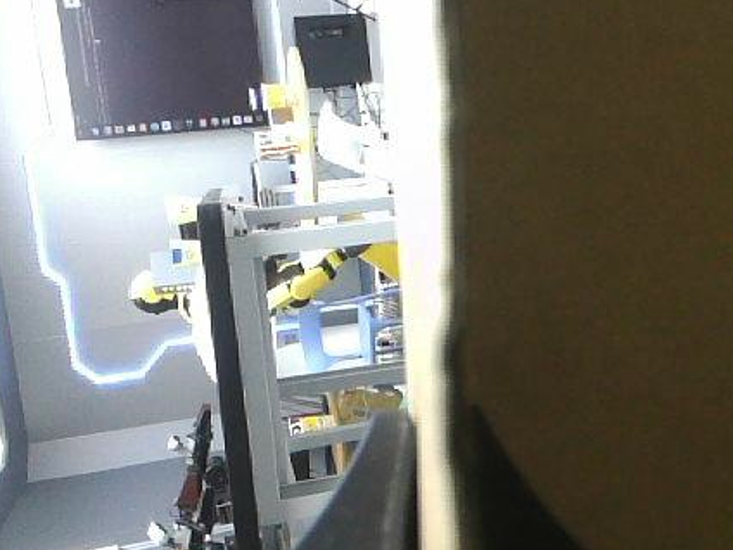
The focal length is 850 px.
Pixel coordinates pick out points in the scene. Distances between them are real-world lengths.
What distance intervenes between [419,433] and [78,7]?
232.81 inches

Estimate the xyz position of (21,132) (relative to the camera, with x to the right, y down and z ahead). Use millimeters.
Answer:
(-2182, -912, 5600)

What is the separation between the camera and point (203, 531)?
7.069 ft

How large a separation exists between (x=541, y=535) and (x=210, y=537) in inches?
87.58

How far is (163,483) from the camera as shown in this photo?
17.854 feet

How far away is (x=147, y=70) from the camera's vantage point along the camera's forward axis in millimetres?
5597

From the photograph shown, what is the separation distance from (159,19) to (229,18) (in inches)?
17.02

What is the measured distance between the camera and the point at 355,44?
589.2 cm

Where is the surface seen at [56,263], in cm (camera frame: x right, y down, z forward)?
(-200.2, -7.7, 571.5)

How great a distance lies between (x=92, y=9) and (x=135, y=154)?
0.935 metres

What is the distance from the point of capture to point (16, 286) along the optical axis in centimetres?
573.1

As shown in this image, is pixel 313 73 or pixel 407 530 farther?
pixel 313 73

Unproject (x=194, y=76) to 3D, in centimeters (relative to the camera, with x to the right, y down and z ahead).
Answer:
(-111.8, -129.7, 564.1)

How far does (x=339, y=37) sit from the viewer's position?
5873 millimetres

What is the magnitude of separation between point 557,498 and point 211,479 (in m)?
2.480

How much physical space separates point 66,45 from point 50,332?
6.085 ft

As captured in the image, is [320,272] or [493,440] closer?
[493,440]

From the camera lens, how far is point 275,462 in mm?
1975

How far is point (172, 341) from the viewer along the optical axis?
591.6cm

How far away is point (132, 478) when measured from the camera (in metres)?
5.543

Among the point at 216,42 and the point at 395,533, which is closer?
the point at 395,533
